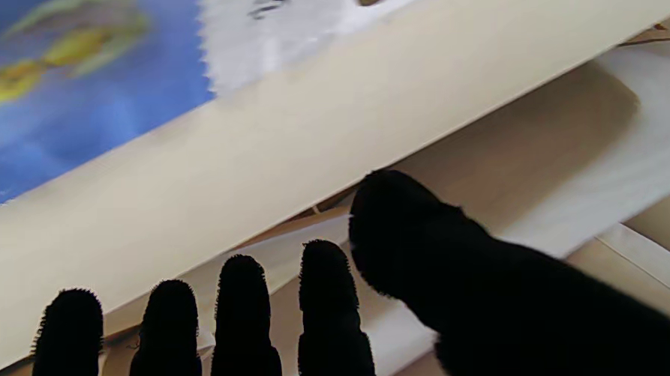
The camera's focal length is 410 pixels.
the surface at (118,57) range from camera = 0.129 m
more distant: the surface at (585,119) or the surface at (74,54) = The surface at (585,119)
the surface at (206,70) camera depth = 0.158 m
